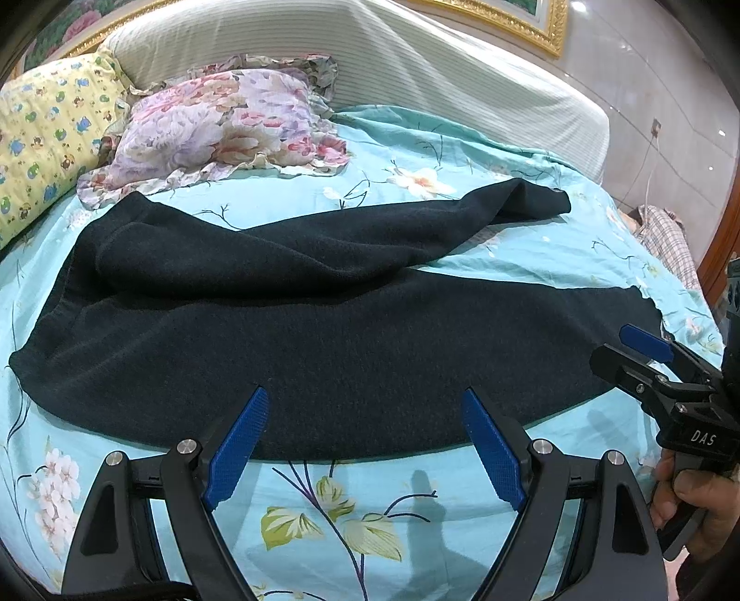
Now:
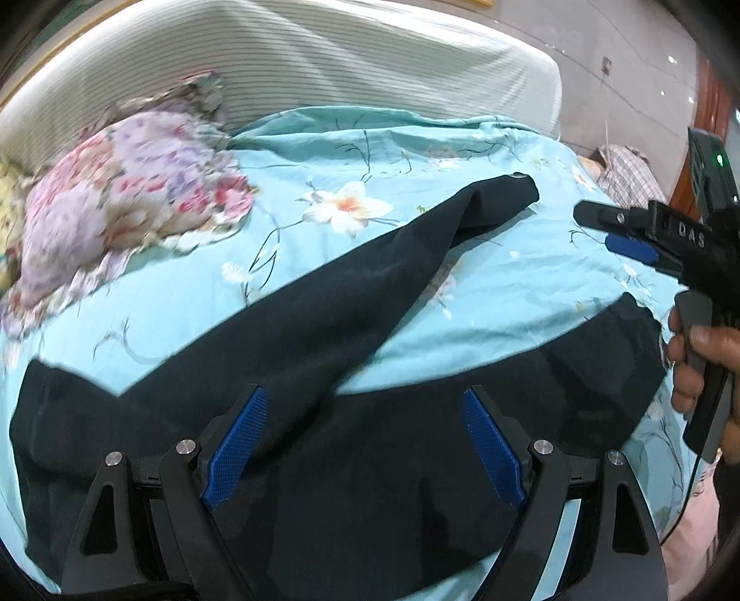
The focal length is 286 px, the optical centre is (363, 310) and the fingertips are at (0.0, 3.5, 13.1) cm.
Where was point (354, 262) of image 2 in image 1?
[428, 205]
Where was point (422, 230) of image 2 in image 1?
[480, 196]
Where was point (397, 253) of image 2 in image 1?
[461, 205]
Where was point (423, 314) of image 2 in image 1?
[474, 250]
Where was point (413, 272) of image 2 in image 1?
[473, 218]
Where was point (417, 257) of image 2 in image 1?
[477, 209]
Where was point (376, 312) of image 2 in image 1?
[442, 233]
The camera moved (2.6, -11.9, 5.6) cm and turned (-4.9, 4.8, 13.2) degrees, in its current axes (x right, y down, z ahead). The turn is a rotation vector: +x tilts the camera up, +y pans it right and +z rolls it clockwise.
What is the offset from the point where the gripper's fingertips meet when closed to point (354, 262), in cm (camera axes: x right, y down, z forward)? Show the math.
Match in image 1: (428, 205)
Lens distortion: too large to triangulate
Depth: about 24.6 cm
Right of the camera = (x - centre x) * depth / focal length = (354 - 363) * 24.6 / 286 = -0.8 cm
Down from the camera = (y - centre y) * depth / focal length = (262 - 310) * 24.6 / 286 = -4.1 cm
From the fingertips = (right, down, depth) - fingertips = (-0.8, -4.1, 24.6) - (0.0, 3.5, 13.1) = (-0.8, -7.6, 11.5) cm
Between the fingers? no
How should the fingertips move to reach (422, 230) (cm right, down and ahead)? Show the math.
Match in image 1: (480, 196)
Lens distortion: too large to triangulate
Depth: about 24.0 cm
Right of the camera: about 5.1 cm
Down from the camera: about -7.0 cm
From the fingertips = (right, down, depth) - fingertips = (5.1, -7.0, 24.0) - (0.0, 3.5, 13.1) = (5.1, -10.5, 10.9) cm
Between the fingers? no
